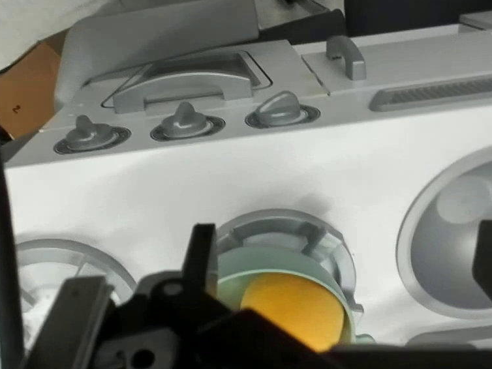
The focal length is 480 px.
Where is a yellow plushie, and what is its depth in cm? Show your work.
Location: (290, 300)
Opposite edges: (253, 280), (341, 331)
Apparent size = √((341 − 253)² + (331 − 280)²) = 102 px
Physical size ≈ 6.7 cm
Depth = focal length × physical size / apparent size = 480 × 6.7 / 102 = 31.5 cm
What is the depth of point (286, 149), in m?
0.33
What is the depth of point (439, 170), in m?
0.35
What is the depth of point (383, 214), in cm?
36.3
